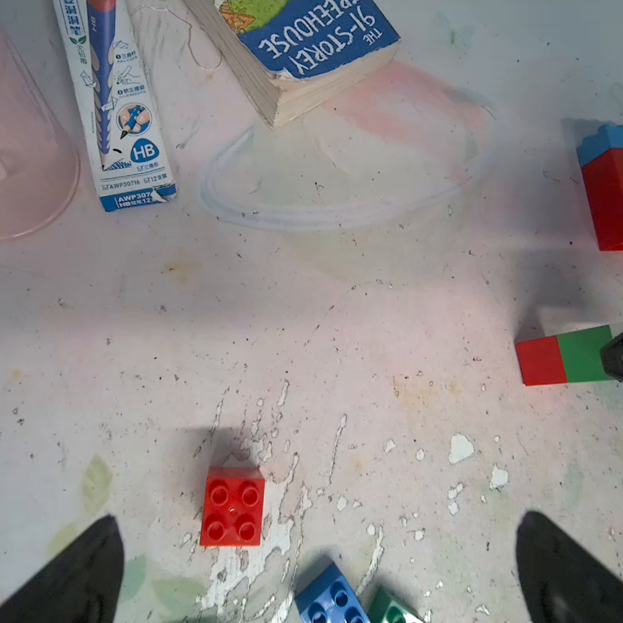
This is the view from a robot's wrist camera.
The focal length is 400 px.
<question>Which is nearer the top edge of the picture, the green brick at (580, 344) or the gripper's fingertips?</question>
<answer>The green brick at (580, 344) is nearer the top of the picture than the gripper's fingertips.</answer>
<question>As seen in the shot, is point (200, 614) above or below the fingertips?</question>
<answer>Point (200, 614) appears below the fingertips in the shot.</answer>
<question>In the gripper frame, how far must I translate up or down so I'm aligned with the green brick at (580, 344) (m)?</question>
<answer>Move the gripper 0.062 m down.</answer>
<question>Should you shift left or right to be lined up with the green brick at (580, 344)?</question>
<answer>My answer: right.</answer>
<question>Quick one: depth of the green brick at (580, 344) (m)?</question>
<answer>I'd estimate 0.267 m.</answer>
